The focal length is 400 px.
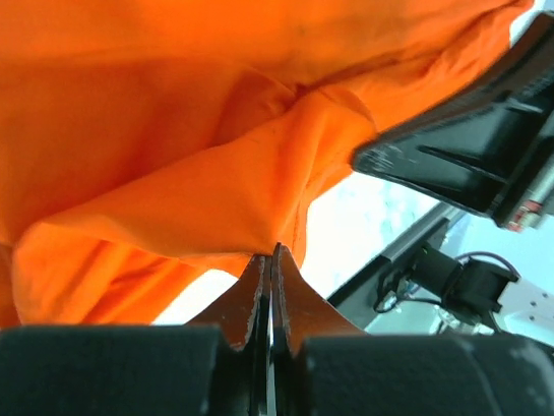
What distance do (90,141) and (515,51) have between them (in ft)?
0.71

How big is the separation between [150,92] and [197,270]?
0.375 ft

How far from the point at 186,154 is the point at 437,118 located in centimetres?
13.4

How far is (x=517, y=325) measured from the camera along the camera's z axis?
496 millimetres

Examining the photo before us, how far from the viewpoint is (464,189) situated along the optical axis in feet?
0.74

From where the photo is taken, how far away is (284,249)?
0.13 meters

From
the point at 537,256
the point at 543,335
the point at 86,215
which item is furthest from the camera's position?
the point at 537,256

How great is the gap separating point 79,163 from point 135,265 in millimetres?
63

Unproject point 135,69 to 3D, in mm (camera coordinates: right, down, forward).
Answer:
(-62, -61, 173)

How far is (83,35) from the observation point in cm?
14.9

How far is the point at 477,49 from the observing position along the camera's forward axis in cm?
41.1

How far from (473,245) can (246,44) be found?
843 millimetres

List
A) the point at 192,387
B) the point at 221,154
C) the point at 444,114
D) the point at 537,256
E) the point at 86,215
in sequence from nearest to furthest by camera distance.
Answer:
the point at 192,387
the point at 86,215
the point at 221,154
the point at 444,114
the point at 537,256

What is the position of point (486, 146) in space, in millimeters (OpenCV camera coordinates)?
(111, -32, 210)

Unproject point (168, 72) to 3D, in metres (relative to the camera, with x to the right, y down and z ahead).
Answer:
(-0.051, -0.064, 0.186)

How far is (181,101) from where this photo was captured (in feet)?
0.65

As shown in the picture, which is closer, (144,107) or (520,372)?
(520,372)

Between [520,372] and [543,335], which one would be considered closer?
[520,372]

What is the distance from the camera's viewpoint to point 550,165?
0.19 metres

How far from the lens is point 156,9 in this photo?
168 mm

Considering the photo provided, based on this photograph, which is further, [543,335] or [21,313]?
[543,335]

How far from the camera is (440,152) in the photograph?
0.21m

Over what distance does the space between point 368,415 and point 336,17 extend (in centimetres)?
26.9
